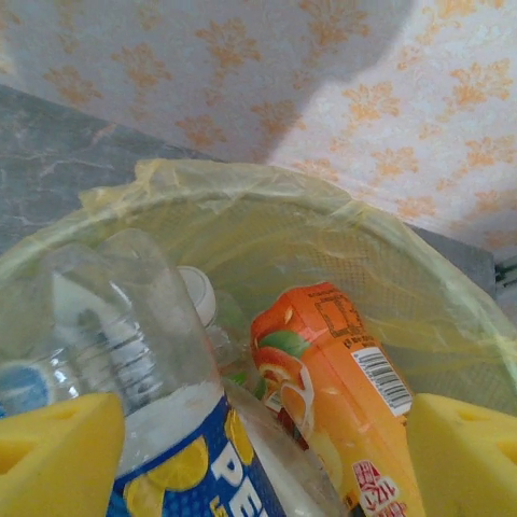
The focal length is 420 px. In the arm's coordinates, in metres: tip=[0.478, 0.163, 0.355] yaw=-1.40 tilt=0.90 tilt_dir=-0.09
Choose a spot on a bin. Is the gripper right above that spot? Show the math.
Bin: at (268, 231)
Where the gripper would land: (226, 419)
Offset right in the picture ~ 0.023 m
Offset up in the picture ~ 0.083 m
Picture right, in the arm's axes = (cos(yaw), sin(yaw)) = (cos(-1.40), sin(-1.40)) = (0.170, -0.985)
Picture up, in the arm's axes = (-sin(yaw), cos(yaw)) = (0.985, 0.170)
Move = offset right * picture right + offset up * picture up = 0.023 * (0.170, -0.985) + 0.083 * (0.985, 0.170) = (0.086, -0.009) m
Goal = tip + move = (0.478, 0.163) + (0.086, -0.009) = (0.564, 0.154) m
Distance to move = sqrt(0.086**2 + (-0.009)**2) = 0.086 m
Lined up (within 0.02 m)? 0.086 >= 0.02, so no
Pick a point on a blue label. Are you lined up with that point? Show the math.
Blue label: at (211, 474)
Where the gripper would land: (226, 419)
Offset right in the picture ~ -0.006 m
Offset up in the picture ~ -0.014 m
Picture right, in the arm's axes = (cos(yaw), sin(yaw)) = (cos(-1.40), sin(-1.40)) = (0.170, -0.985)
Picture up, in the arm's axes = (-sin(yaw), cos(yaw)) = (0.985, 0.170)
Move = offset right * picture right + offset up * picture up = -0.006 * (0.170, -0.985) + (-0.014) * (0.985, 0.170) = (-0.015, 0.004) m
Goal = tip + move = (0.478, 0.163) + (-0.015, 0.004) = (0.463, 0.167) m
Distance to move = sqrt((-0.015)**2 + 0.004**2) = 0.016 m
Lined up (within 0.02 m)? 0.016 < 0.02, so yes
